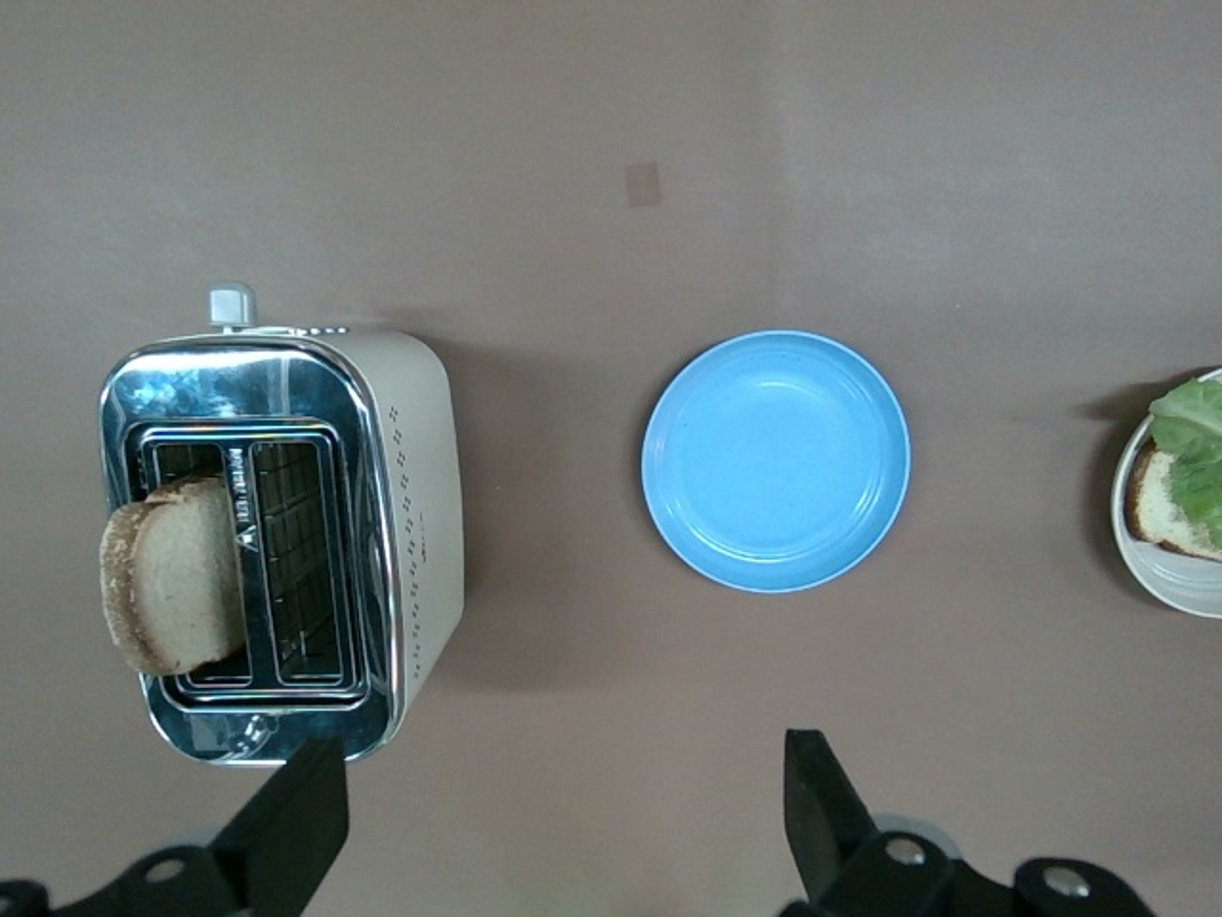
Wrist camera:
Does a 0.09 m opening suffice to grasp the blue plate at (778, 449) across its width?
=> No.
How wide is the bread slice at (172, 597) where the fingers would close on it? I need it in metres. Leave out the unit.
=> 0.072
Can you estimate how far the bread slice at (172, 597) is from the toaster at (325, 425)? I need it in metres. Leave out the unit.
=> 0.118
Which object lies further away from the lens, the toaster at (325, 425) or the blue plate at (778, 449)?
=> blue plate
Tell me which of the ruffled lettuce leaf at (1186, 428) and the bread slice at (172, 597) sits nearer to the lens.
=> bread slice
